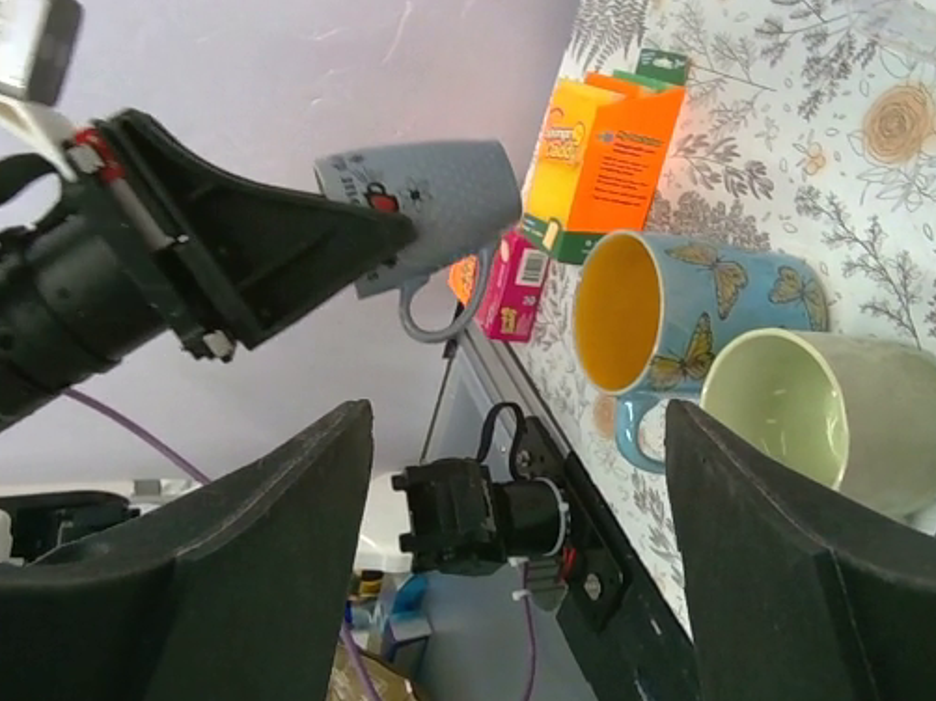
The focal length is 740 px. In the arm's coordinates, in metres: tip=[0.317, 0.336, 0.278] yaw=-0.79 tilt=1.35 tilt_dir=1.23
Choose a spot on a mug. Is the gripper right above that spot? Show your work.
Mug: pixel (659, 357)
Spot straight below the gripper: right of the image
Offset right in the image ~ -0.144 m
Offset up in the image ~ 0.042 m
Image right, in the arm's axes = (cos(yaw), sin(yaw)) = (cos(-0.79), sin(-0.79)) = (0.704, -0.710)
Image up, in the arm's axes = (-sin(yaw), cos(yaw)) = (0.710, 0.704)
Move = offset right * image right + offset up * image up = -0.144 * (0.704, -0.710) + 0.042 * (0.710, 0.704) = (-0.072, 0.132) m
Target = tip + move = (0.317, 0.336) + (-0.072, 0.132) = (0.245, 0.468) m
Length of the move = sqrt((-0.072)**2 + 0.132**2) = 0.150 m
Lined up (within 0.02 m)? 0.150 >= 0.02, so no
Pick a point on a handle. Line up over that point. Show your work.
Handle: pixel (629, 407)
Spot straight below the gripper: right of the image
Offset right in the image ~ -0.187 m
Offset up in the image ~ 0.022 m
Image right, in the arm's axes = (cos(yaw), sin(yaw)) = (cos(-0.79), sin(-0.79)) = (0.704, -0.710)
Image up, in the arm's axes = (-sin(yaw), cos(yaw)) = (0.710, 0.704)
Move = offset right * image right + offset up * image up = -0.187 * (0.704, -0.710) + 0.022 * (0.710, 0.704) = (-0.116, 0.148) m
Target = tip + move = (0.317, 0.336) + (-0.116, 0.148) = (0.201, 0.484) m
Length of the move = sqrt((-0.116)**2 + 0.148**2) = 0.188 m
Lined up before the move (within 0.02 m)? 0.188 >= 0.02, so no
